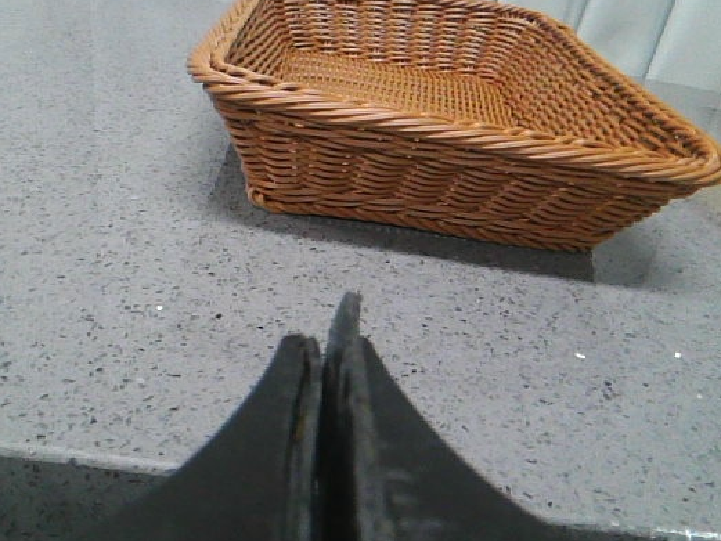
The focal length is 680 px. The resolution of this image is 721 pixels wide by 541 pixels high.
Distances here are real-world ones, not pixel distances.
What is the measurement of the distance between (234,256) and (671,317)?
0.629ft

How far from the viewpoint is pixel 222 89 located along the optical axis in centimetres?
25.9

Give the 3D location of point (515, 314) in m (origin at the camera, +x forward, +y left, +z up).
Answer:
(0.282, -0.063, -0.018)

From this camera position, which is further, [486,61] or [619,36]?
[619,36]

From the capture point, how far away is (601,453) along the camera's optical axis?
223 millimetres

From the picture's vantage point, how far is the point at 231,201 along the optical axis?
12.55 inches

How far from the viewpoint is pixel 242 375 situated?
0.22 m

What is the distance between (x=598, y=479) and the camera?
0.21 m

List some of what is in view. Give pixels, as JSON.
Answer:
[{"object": "brown basket", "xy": [442, 111]}]

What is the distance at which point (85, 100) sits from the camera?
1.289 feet

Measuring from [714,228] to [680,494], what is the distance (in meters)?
0.24

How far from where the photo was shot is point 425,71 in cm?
56.4

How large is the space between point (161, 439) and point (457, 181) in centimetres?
16.4

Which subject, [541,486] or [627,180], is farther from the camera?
[627,180]

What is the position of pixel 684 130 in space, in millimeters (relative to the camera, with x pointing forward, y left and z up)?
(329, -154, 67)

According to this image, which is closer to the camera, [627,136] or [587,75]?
[627,136]

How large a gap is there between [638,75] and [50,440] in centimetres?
76.6

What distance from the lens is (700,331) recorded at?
0.30 meters
